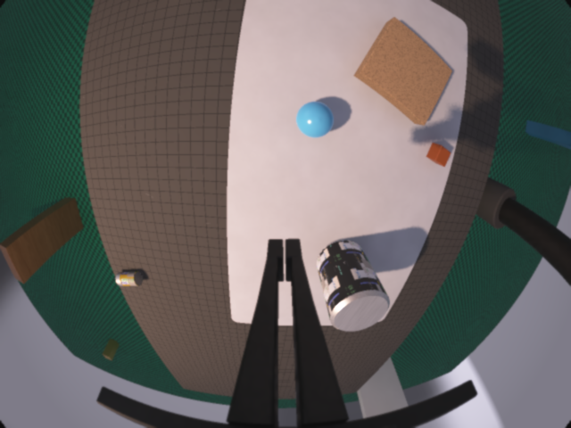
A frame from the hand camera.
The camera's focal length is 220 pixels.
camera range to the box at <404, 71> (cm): 18.7
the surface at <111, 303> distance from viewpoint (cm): 155.6
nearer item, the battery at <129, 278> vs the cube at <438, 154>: cube
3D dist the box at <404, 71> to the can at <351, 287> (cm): 25.3
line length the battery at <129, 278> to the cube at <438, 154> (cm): 51.1
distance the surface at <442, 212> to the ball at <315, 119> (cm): 26.4
